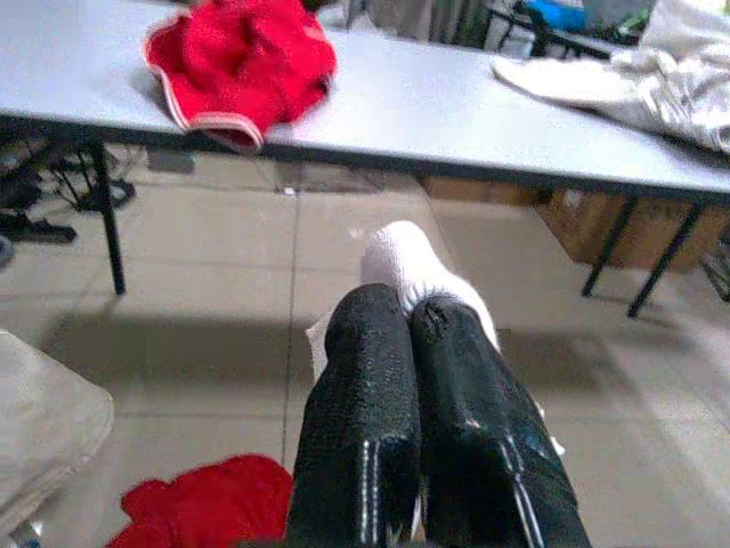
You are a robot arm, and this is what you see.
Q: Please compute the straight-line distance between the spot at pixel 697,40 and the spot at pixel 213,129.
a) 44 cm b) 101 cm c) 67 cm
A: c
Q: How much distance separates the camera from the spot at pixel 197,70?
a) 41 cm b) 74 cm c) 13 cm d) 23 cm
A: a
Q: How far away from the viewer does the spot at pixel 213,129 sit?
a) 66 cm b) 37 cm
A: b
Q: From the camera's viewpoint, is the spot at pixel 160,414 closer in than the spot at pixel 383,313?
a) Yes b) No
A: b
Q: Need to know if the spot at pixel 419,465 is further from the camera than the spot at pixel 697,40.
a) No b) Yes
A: a
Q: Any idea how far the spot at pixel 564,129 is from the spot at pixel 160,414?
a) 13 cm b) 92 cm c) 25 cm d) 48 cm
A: b
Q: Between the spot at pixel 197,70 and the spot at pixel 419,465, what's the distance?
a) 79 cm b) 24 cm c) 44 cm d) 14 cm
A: c
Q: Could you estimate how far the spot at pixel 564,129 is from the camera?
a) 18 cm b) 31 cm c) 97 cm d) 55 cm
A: d
